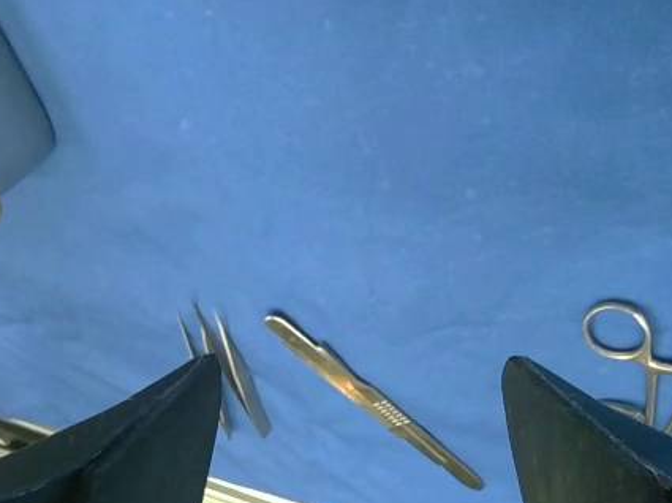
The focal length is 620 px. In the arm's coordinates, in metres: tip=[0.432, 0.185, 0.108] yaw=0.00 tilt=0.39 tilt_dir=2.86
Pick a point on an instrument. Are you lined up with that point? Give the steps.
Instrument: at (324, 361)
Where the gripper would land: (460, 166)
Offset right in the image ≈ -0.056 m
Offset up in the image ≈ -0.127 m
Image right, in the arm's axes = (cos(yaw), sin(yaw)) = (cos(0.00), sin(0.00)) = (1.000, 0.000)
Image up, in the arm's axes = (-sin(yaw), cos(yaw)) = (0.000, 1.000)
Move = offset right · image right + offset up · image up = -0.056 · (1.000, 0.000) + (-0.127) · (0.000, 1.000) = (-0.056, -0.127) m
Goal = tip + move = (0.432, 0.185) + (-0.056, -0.127) = (0.376, 0.058) m
Distance to move = √((-0.056)² + (-0.127)²) = 0.139 m
Lined up (within 0.02 m)? 0.139 ≥ 0.02, so no
